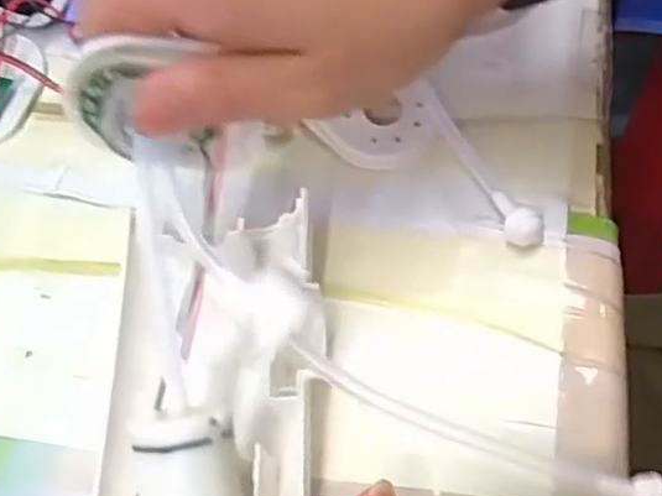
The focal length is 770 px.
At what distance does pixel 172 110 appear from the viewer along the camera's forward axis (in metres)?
0.218

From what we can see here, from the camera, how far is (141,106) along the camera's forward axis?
21.6cm

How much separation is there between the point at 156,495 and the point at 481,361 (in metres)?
0.115

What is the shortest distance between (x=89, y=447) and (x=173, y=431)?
7.5cm

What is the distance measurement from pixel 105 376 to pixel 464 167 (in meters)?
0.148

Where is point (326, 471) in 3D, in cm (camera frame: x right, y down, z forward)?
(-0.2, 7.2, 24.4)

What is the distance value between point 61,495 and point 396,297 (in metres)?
0.128

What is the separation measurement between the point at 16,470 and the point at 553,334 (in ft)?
0.604

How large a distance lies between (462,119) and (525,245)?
67mm

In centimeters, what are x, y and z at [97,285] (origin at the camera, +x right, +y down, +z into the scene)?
(-8.5, 1.4, 28.7)

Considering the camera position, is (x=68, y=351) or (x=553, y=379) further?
(x=68, y=351)

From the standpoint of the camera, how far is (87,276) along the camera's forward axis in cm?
29.0

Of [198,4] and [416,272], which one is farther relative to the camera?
[416,272]

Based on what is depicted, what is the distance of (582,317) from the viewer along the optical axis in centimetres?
26.0

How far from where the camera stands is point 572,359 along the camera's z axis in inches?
9.90

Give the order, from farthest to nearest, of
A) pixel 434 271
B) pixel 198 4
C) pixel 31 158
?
pixel 31 158
pixel 434 271
pixel 198 4

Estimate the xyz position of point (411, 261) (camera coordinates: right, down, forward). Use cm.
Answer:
(2.9, 0.5, 27.7)

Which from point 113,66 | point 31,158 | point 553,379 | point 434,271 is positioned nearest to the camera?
point 113,66

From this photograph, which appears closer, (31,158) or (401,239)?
(401,239)

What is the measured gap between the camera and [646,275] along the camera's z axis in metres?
1.031

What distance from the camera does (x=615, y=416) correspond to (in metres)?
0.244

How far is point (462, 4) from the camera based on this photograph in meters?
0.213

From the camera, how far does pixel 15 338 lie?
27.9cm
